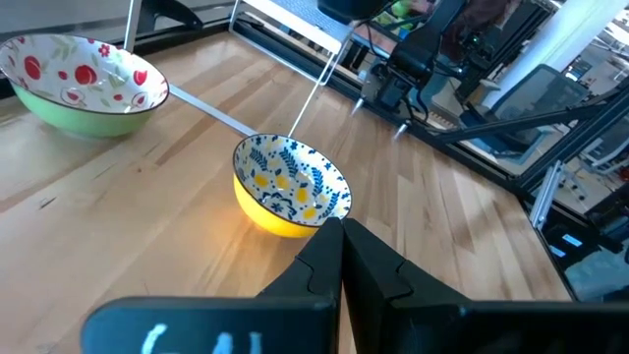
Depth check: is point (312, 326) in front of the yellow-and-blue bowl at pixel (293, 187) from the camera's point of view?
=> yes
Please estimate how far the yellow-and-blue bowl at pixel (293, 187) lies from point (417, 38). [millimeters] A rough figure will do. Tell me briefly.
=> Around 439 mm.
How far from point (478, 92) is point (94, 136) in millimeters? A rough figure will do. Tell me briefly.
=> About 3759 mm apart.
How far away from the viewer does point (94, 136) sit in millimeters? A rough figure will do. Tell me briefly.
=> 270 mm from the camera.
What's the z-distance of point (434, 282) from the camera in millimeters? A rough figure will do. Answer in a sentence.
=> I'd estimate 64 mm.
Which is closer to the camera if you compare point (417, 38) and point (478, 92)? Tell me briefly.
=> Point (417, 38), by the look of it.
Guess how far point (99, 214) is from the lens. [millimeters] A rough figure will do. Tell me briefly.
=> Depth: 241 mm.
